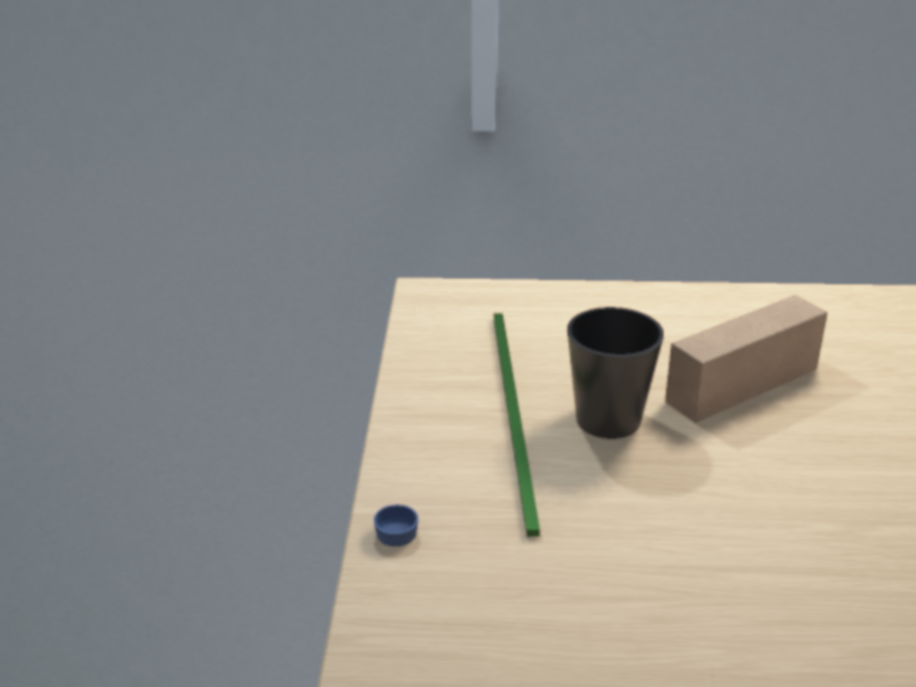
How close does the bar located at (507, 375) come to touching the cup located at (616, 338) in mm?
Approx. 43 mm.
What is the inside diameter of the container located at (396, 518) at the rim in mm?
Approx. 28 mm.
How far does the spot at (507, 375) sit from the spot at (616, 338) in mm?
Approx. 101 mm.
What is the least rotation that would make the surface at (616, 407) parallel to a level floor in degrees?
Approx. 82°.
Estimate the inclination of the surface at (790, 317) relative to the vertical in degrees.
Approx. 89°.
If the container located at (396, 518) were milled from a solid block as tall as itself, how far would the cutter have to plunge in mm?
Approx. 10 mm.
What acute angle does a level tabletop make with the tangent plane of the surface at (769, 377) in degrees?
Approx. 90°.
